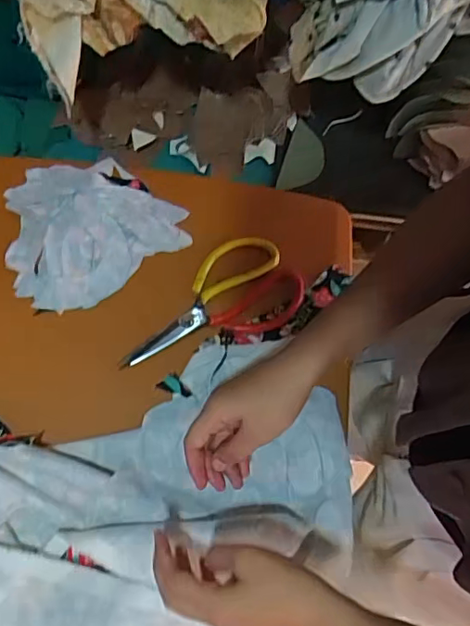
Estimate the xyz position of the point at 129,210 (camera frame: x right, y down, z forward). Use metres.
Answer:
(-0.122, -0.114, 0.600)

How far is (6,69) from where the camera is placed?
75.0cm

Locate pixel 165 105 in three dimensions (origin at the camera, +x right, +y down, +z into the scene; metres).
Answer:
(-0.100, -0.284, 0.751)

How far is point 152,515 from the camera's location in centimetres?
47.2

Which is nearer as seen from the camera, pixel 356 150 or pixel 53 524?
pixel 53 524

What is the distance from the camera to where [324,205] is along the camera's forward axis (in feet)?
2.097

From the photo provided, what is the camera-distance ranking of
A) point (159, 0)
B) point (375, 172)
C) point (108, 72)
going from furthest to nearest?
1. point (375, 172)
2. point (108, 72)
3. point (159, 0)

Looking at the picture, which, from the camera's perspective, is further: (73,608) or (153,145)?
(153,145)

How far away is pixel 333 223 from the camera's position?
2.068ft

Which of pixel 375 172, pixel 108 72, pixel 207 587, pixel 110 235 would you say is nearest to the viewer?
pixel 207 587

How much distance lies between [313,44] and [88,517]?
498 mm

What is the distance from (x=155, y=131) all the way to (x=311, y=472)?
0.491 meters

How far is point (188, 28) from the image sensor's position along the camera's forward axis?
1.705ft

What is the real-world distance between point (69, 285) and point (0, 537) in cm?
26.3

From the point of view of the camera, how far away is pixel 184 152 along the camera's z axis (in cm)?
75.6

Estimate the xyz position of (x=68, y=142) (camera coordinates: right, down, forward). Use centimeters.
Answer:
(-23.5, -23.6, 74.0)

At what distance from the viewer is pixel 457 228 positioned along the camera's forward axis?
39.8 centimetres

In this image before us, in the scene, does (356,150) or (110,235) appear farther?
(356,150)

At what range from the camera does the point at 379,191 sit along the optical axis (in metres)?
0.874

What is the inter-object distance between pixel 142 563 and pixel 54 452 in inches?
5.17

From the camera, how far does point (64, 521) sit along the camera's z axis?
1.566 feet

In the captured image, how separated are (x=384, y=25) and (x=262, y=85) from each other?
26.1 centimetres

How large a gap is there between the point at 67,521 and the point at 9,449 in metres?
0.087
